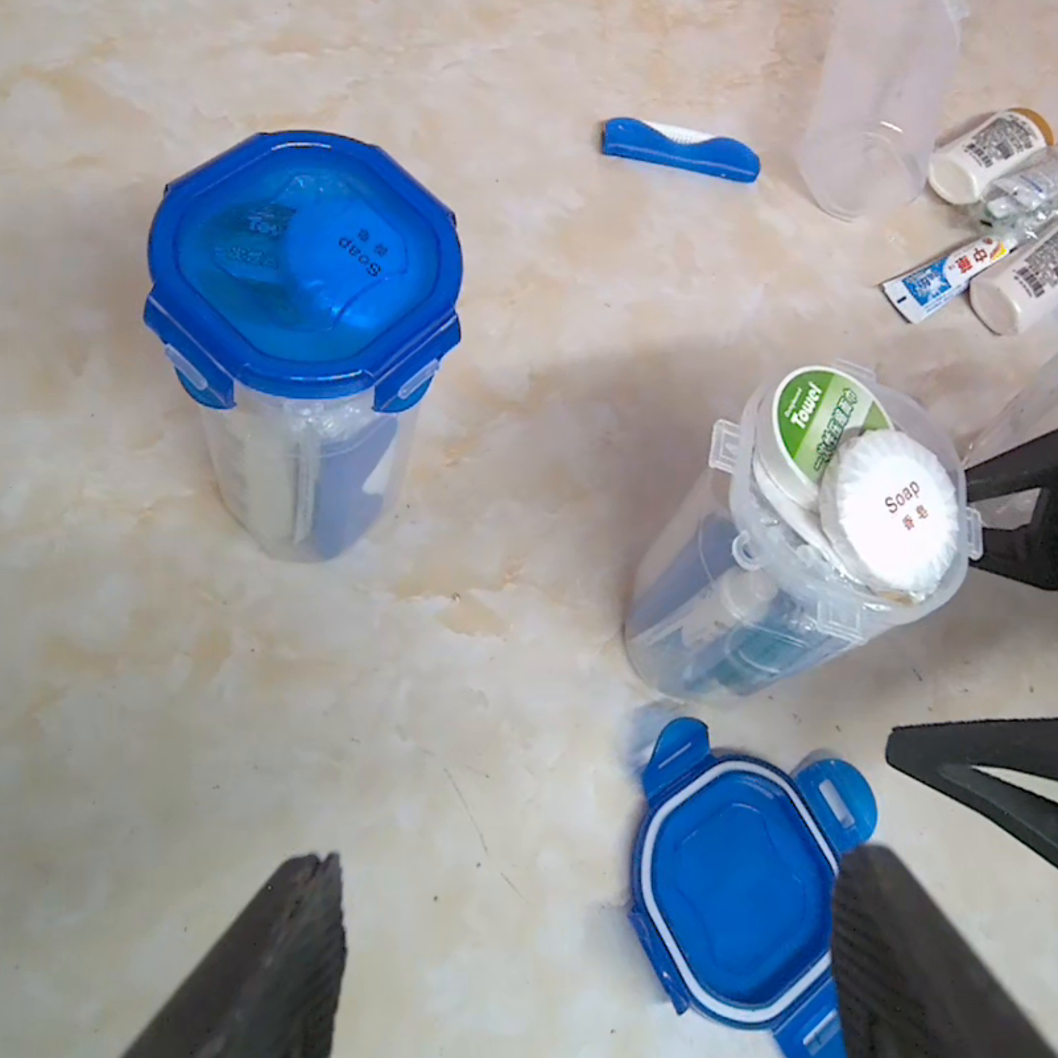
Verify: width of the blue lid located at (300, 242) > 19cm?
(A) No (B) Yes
A
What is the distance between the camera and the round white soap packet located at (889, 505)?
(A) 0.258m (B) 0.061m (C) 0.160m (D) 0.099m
A
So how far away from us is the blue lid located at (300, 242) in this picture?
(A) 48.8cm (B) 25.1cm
B
